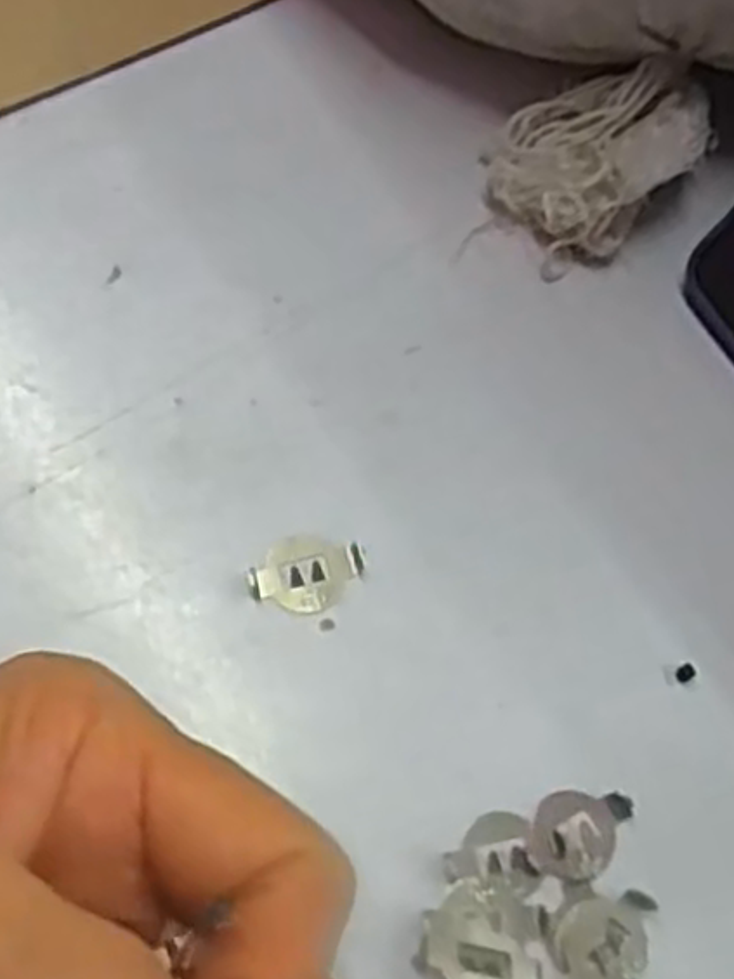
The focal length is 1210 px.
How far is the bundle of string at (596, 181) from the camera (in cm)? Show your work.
Edge pixels: (514, 222), (702, 86)
Real size ≈ 5.1 cm
Size in pixels = √((702 − 514)² + (222 − 86)²) = 232 px
Depth = focal length × real size / size in pixels = 1210 × 5.1 / 232 = 26.6 cm
